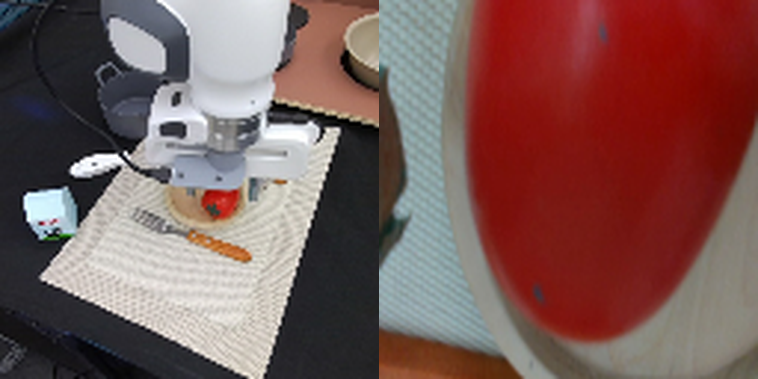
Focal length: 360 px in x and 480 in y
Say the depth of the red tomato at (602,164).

About 48 mm.

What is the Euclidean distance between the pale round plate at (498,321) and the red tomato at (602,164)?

About 66 mm.

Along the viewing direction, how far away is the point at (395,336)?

About 124 mm.

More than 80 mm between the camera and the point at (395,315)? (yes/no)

Yes.

